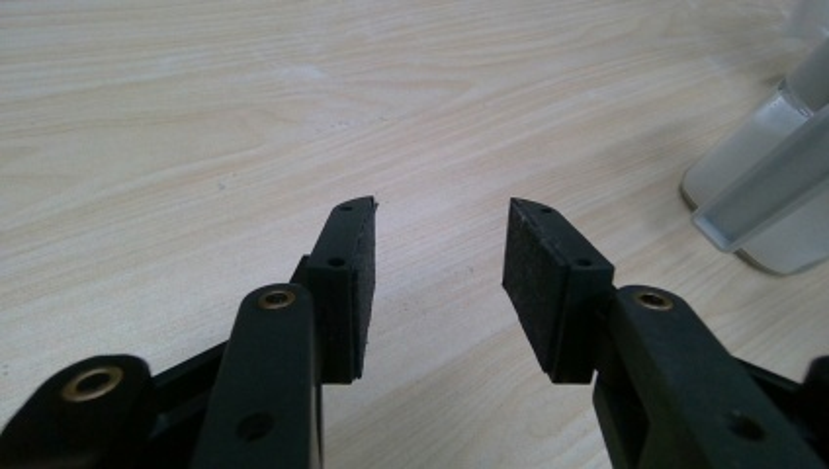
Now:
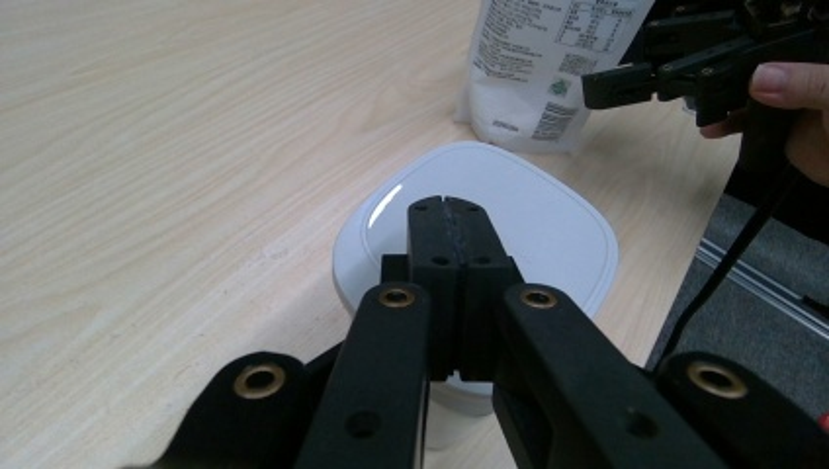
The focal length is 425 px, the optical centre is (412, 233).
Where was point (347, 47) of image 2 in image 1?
out of view
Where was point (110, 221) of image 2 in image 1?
[467, 33]
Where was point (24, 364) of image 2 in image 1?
[425, 101]
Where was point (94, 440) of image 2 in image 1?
[484, 166]
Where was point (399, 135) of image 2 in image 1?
[693, 49]
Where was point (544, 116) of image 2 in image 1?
out of view
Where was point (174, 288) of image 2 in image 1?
[525, 92]
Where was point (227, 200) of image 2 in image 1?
[555, 48]
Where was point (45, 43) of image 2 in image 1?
out of view
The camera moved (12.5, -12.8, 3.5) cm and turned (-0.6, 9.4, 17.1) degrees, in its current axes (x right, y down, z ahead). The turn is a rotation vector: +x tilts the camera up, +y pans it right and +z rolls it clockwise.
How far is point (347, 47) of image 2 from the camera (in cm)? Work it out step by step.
Same point in image 1: out of view, so can't triangulate
Estimated depth ≈ 39.5 cm
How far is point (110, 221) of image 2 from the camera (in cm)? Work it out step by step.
Same point in image 1: (467, 33)
Lens distortion: small
With the camera's turn undone = (467, 33) rotated by (0.6, -9.4, -17.1) degrees = (336, 30)
Disparity in x = 336 - 110 = 226 px
Pixels from centre = 336 - 412 = -76 px
Depth = (focal length · move right - pixels from centre · move ahead) / disparity = (425 · 12.5 - (-76) · 3.5) / 226 = (5312.5 - (-266)) / 226 = 5578.5 / 226 = 24.7 cm
